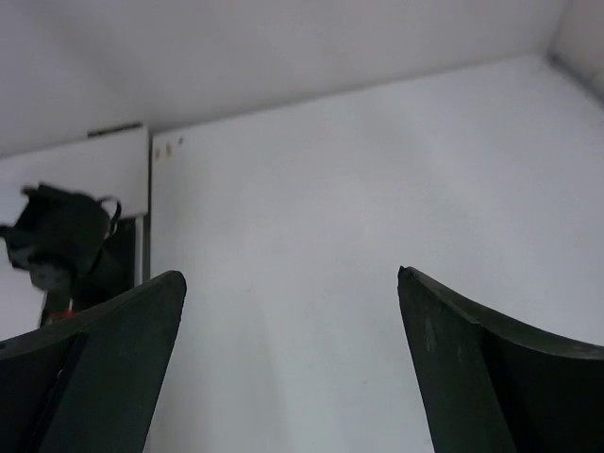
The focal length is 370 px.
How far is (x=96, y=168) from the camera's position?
573mm

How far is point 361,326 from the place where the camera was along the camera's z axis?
1.304 feet

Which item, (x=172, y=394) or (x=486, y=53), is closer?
(x=172, y=394)

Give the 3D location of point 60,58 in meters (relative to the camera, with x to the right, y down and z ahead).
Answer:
(-0.342, -0.241, 0.518)

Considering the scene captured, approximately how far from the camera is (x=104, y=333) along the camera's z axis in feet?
0.30

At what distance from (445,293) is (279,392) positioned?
0.982 ft

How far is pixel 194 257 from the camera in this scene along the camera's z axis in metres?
0.47

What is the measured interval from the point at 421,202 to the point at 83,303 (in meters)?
0.43

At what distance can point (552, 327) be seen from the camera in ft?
1.24

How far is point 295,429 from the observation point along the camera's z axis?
345 millimetres

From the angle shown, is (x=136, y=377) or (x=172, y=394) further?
(x=172, y=394)

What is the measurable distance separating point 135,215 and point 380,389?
385mm

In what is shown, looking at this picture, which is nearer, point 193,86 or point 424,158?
point 424,158

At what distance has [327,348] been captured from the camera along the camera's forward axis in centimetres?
38.6

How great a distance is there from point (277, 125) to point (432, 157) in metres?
0.24

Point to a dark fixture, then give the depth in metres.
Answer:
(59, 237), 0.332 metres

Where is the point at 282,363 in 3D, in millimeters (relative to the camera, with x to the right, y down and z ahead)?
(-22, 138, 382)

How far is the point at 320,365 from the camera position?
377 millimetres
